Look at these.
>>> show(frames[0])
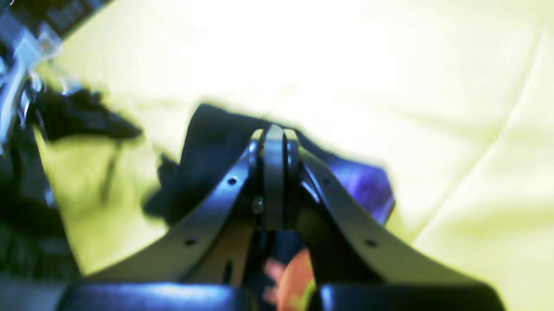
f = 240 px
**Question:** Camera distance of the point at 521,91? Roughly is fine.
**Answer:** Depth: 24 centimetres.

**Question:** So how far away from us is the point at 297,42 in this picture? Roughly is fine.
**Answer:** It's roughly 34 centimetres from the lens.

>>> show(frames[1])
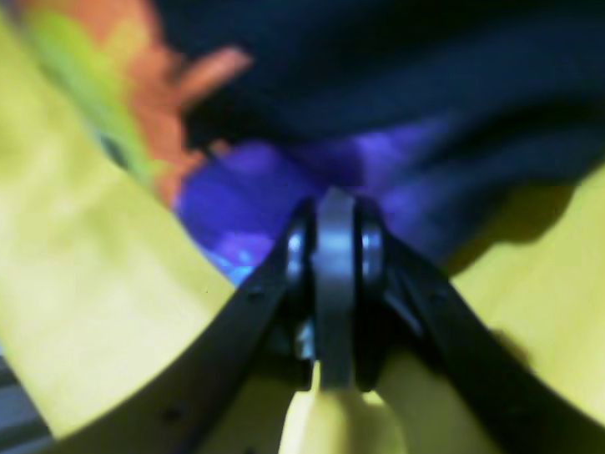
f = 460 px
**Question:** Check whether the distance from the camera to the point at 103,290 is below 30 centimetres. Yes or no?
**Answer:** Yes.

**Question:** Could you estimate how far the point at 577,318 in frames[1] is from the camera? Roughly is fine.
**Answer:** The depth is 14 centimetres.

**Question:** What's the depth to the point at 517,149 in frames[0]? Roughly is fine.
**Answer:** Roughly 22 centimetres from the viewpoint.

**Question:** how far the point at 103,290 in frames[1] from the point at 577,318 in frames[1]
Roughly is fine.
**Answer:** The distance is about 17 centimetres.

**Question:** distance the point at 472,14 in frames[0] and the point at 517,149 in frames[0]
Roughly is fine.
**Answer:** About 19 centimetres.

